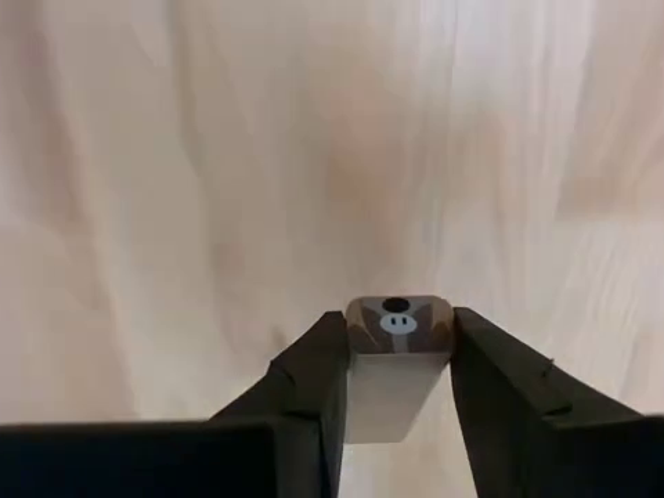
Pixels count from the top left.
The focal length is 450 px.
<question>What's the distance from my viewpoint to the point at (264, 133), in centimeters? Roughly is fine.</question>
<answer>16 cm</answer>
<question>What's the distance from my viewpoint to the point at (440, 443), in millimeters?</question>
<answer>223 mm</answer>
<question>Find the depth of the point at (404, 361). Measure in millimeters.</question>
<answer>98 mm</answer>
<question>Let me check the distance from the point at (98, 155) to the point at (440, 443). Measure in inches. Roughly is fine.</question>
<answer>8 in</answer>
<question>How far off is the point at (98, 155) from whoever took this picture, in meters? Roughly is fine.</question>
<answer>0.17 m</answer>
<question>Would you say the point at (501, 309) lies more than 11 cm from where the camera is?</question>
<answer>yes</answer>
